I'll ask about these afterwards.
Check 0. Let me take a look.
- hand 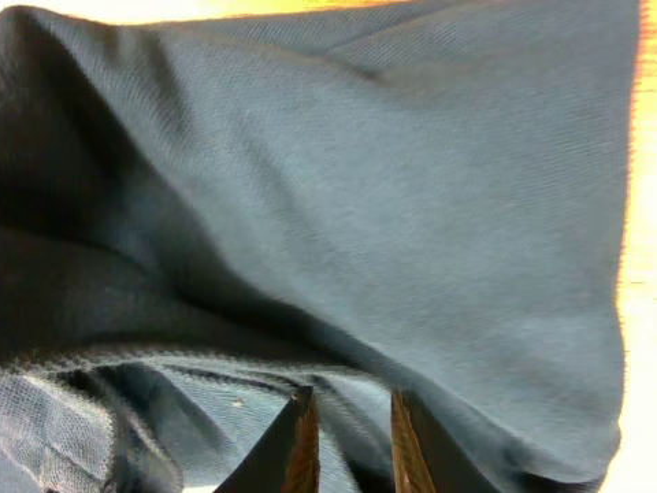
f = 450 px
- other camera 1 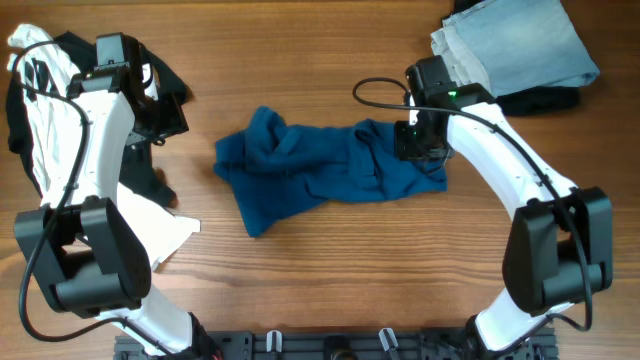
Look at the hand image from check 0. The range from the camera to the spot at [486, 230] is 13 cm.
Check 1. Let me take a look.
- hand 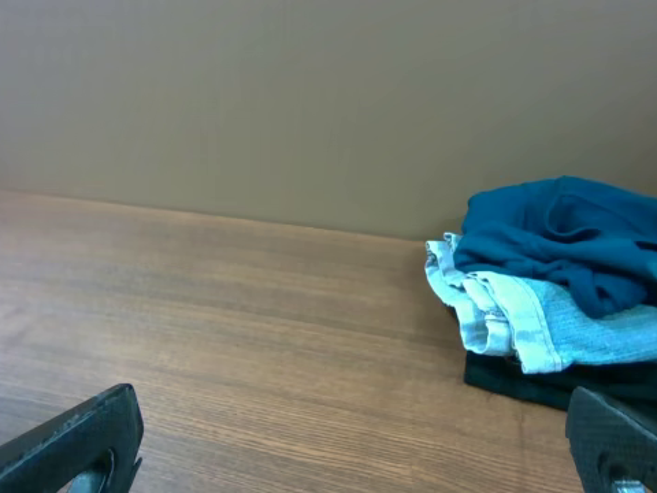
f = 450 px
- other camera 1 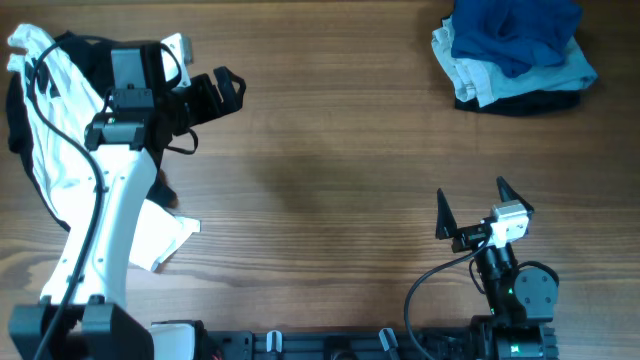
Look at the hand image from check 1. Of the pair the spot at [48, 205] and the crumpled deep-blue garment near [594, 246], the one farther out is the spot at [48, 205].
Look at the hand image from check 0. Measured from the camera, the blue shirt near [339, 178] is 13 cm away.
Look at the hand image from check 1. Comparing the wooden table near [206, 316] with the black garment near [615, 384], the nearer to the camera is the black garment.
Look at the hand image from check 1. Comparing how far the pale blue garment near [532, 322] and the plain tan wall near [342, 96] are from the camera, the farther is the plain tan wall.
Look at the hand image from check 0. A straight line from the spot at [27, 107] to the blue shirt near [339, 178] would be 9 cm long.
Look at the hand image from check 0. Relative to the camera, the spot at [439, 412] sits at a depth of 15 cm.
